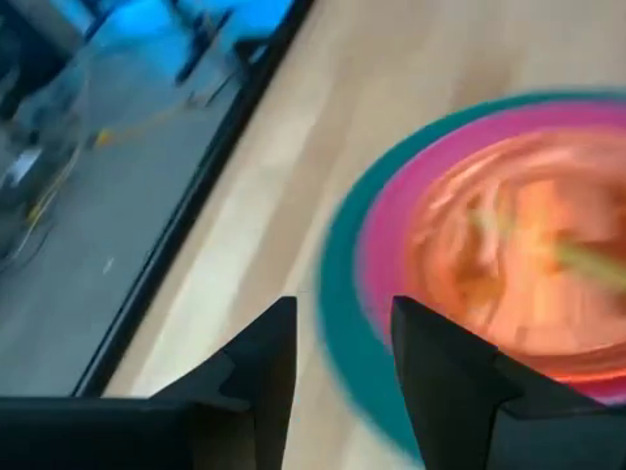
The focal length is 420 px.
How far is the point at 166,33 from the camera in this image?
334.3 centimetres

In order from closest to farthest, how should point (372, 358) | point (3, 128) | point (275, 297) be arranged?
point (372, 358)
point (275, 297)
point (3, 128)

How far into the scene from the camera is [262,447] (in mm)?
64

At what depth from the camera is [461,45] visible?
0.412 meters

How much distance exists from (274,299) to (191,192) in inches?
7.17

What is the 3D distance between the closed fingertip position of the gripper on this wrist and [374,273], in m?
0.157

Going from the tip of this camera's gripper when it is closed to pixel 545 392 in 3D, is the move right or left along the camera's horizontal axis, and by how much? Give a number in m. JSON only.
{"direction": "right", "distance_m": 0.026}

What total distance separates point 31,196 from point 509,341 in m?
3.153

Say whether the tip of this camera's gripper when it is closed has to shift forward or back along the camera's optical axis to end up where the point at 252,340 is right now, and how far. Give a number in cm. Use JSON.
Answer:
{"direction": "back", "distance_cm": 3.2}

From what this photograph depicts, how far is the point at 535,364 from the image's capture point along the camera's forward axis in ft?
0.683

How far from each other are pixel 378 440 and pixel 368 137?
261 millimetres

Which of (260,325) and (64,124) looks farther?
(64,124)

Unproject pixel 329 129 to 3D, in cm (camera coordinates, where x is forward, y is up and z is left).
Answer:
(43.2, 10.7, -1.6)

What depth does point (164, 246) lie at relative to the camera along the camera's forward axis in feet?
1.419

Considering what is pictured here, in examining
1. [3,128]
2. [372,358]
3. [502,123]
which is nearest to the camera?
[372,358]

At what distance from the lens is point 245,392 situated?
60 millimetres

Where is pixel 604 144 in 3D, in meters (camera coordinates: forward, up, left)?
(0.234, 0.050, -0.160)

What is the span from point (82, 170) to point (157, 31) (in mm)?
1494

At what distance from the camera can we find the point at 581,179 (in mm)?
238

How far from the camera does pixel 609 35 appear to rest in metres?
0.338

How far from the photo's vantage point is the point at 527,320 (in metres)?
0.224

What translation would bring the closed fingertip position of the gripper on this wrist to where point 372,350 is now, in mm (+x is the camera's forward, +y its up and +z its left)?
(135, -47, -27)

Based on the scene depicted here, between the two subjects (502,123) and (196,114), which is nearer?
(502,123)

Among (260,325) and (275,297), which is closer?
(260,325)

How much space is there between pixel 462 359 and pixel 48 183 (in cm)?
332.6

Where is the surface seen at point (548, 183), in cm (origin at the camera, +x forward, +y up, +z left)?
(24.7, 3.0, -13.7)
